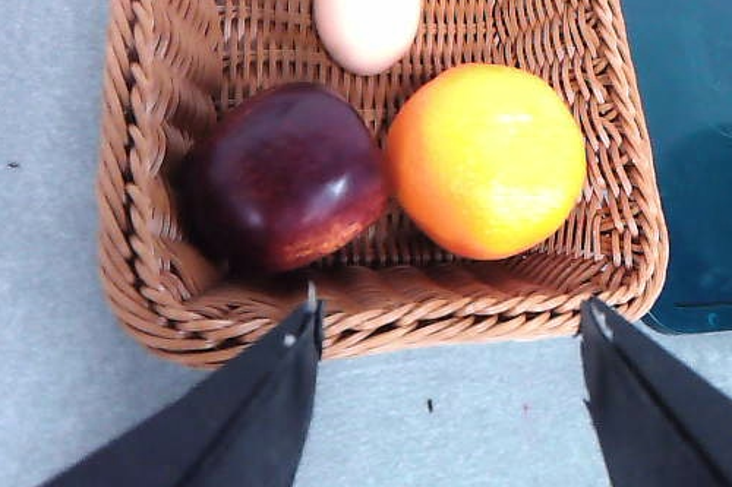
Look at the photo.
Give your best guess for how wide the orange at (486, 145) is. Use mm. roughly 74 mm
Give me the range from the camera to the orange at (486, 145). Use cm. roughly 23.8 cm
